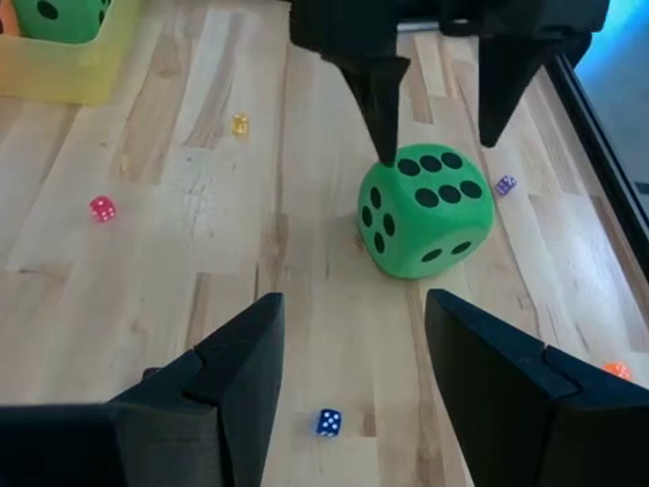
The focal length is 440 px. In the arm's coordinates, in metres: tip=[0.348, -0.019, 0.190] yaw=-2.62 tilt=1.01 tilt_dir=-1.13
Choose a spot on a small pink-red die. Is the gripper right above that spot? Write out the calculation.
Small pink-red die: pixel (103, 209)
Spot straight below the gripper: (294, 465)
Gap right in the image ≈ -0.156 m
Gap up in the image ≈ 0.168 m
Image right, in the arm's axes = (cos(yaw), sin(yaw)) = (cos(-2.62), sin(-2.62)) = (-0.867, -0.498)
Image up, in the arm's axes = (-sin(yaw), cos(yaw)) = (0.498, -0.867)
Move = gap right · image right + gap up · image up = -0.156 · (-0.867, -0.498) + 0.168 · (0.498, -0.867) = (0.219, -0.068) m
Target = tip + move = (0.348, -0.019) + (0.219, -0.068) = (0.567, -0.087) m
Length of the move = √(0.219² + (-0.068)²) = 0.229 m
Lined up (within 0.02 m)? 0.229 ≥ 0.02, so no
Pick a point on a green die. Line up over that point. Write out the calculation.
Green die: pixel (425, 200)
Spot straight below the gripper: (294, 465)
Gap right in the image ≈ 0.077 m
Gap up in the image ≈ 0.153 m
Image right, in the arm's axes = (cos(yaw), sin(yaw)) = (cos(-2.62), sin(-2.62)) = (-0.867, -0.498)
Image up, in the arm's axes = (-sin(yaw), cos(yaw)) = (0.498, -0.867)
Move = gap right · image right + gap up · image up = 0.077 · (-0.867, -0.498) + 0.153 · (0.498, -0.867) = (0.009, -0.171) m
Target = tip + move = (0.348, -0.019) + (0.009, -0.171) = (0.357, -0.190) m
Length of the move = √(0.009² + (-0.171)²) = 0.171 m
Lined up to begin with (within 0.02 m)? 0.171 ≥ 0.02, so no
